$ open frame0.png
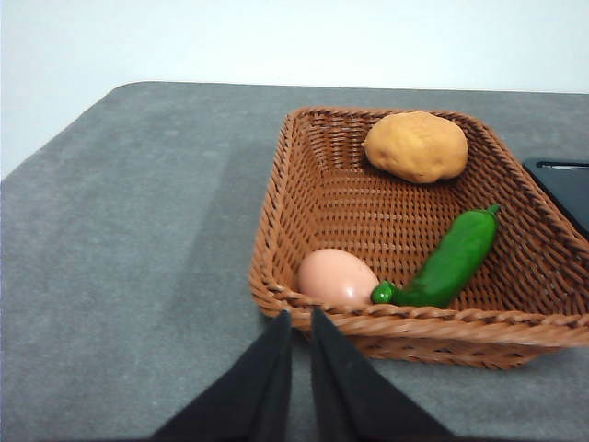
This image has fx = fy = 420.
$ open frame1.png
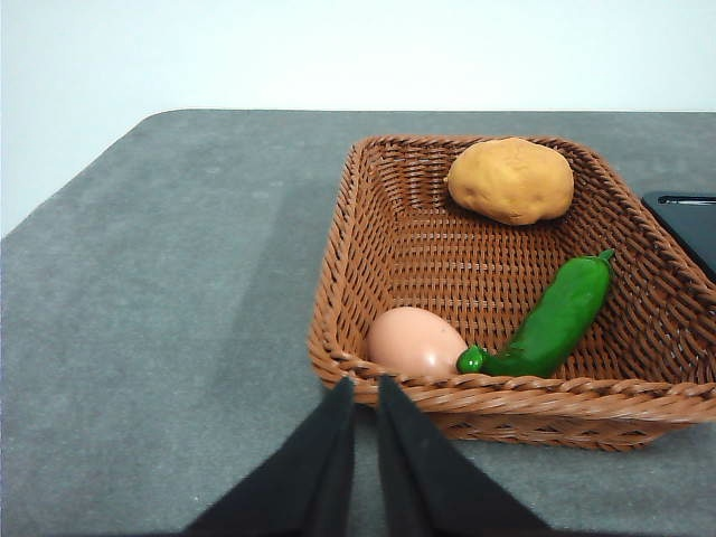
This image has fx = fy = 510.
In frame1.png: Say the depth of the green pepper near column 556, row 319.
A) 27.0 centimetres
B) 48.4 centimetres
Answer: A)
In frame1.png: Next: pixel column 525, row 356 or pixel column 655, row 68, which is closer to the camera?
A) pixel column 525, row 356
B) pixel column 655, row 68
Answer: A)
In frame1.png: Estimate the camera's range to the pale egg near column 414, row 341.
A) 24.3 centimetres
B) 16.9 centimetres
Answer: A)
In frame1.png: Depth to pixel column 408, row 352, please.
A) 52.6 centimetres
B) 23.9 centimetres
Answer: B)
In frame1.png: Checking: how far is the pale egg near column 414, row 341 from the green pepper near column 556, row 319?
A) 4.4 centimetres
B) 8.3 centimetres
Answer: B)
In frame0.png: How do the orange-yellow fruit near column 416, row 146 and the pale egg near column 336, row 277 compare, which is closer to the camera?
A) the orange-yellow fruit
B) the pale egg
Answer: B)
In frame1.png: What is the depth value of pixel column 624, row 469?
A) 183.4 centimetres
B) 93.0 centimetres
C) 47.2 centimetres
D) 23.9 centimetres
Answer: D)
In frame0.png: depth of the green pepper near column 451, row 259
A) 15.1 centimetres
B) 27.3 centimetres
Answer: B)
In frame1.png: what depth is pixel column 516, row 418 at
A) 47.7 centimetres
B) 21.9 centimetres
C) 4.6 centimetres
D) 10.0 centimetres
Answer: B)
